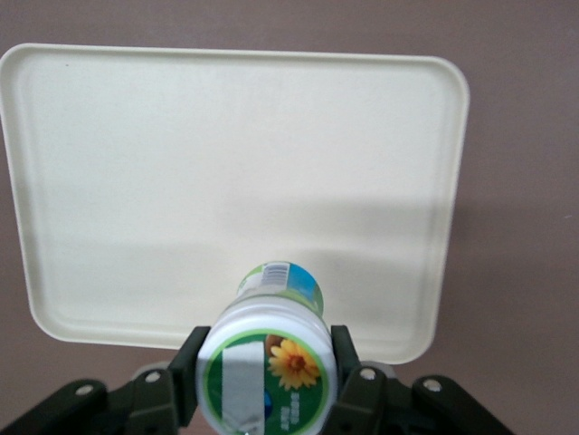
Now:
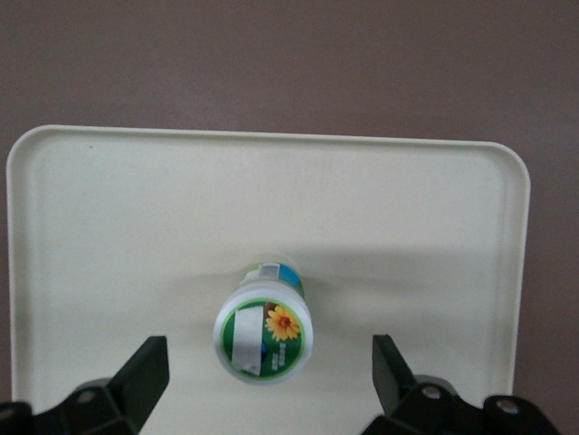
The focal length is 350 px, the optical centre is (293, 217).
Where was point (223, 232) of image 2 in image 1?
[188, 143]
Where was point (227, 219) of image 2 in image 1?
[190, 132]
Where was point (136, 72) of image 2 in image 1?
out of view
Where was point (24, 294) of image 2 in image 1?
[26, 197]
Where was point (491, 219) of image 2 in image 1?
[431, 133]
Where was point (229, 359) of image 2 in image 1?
moved
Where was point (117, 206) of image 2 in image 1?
[94, 120]
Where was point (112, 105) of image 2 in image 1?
[82, 25]
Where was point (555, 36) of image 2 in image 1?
out of view
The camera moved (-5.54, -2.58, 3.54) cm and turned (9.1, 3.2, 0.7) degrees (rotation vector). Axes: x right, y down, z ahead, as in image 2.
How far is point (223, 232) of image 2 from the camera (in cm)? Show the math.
In image 1: (188, 143)
Lens distortion: small
Corrected for the turn = (188, 143) rotated by (-9.1, -3.2, -0.7) degrees = (168, 200)
Disparity in x = 168 - 223 = -55 px
Pixels from centre = 168 - 293 = -125 px
Depth = (focal length × move right - pixels from centre × move ahead) / disparity = (350 × (-5.54) - (-125) × 3.54) / (-55) = (-1939 - (-442.5)) / (-55) = -1496.5 / (-55) = 27.2 cm
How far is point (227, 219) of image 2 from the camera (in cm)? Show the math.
In image 1: (190, 132)
Lens distortion: small
Corrected for the turn = (190, 132) rotated by (-9.1, -3.2, -0.7) degrees = (171, 190)
Disparity in x = 171 - 227 = -56 px
Pixels from centre = 171 - 293 = -122 px
Depth = (focal length × move right - pixels from centre × move ahead) / disparity = (350 × (-5.54) - (-122) × 3.54) / (-56) = (-1939 - (-431.88)) / (-56) = -1507.12 / (-56) = 26.9 cm
